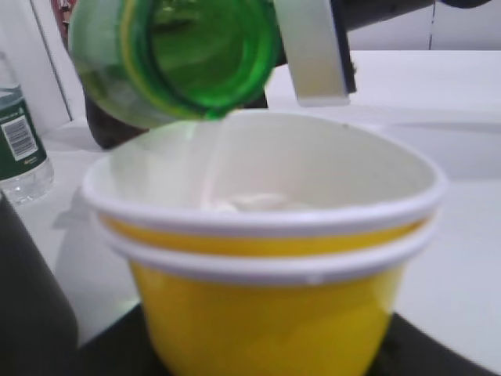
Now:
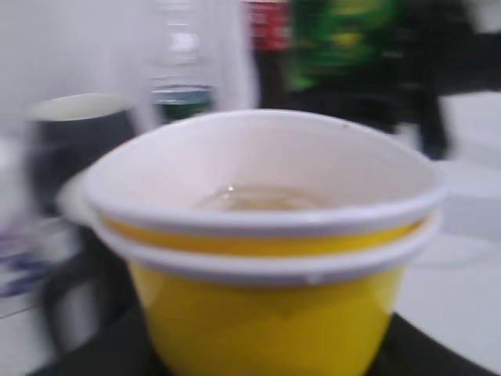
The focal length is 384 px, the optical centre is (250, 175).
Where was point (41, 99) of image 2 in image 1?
out of view
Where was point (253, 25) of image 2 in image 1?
[53, 9]
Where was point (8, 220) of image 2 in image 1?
out of view
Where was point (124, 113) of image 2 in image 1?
out of view
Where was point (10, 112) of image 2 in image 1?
out of view
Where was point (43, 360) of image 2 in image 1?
out of view
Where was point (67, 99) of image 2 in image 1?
out of view
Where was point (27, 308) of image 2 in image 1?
out of view
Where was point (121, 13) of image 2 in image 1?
out of view
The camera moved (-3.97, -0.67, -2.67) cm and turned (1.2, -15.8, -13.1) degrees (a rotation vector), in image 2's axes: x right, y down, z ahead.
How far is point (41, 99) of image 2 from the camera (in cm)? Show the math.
In image 1: out of view, so can't triangulate
Estimated depth ~ 38.8 cm
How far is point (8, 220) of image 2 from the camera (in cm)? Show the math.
In image 1: out of view, so can't triangulate
Estimated depth ~ 21.3 cm
